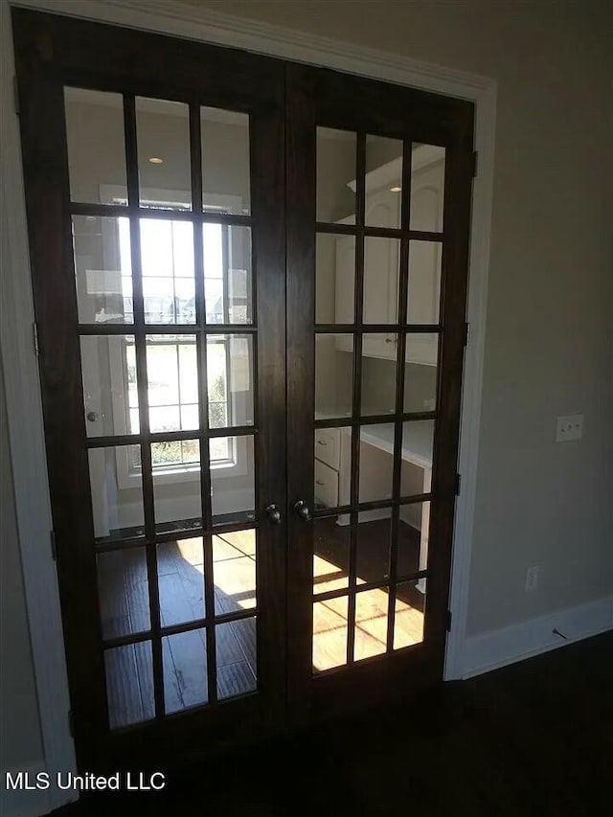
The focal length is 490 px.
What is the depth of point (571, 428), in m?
2.281
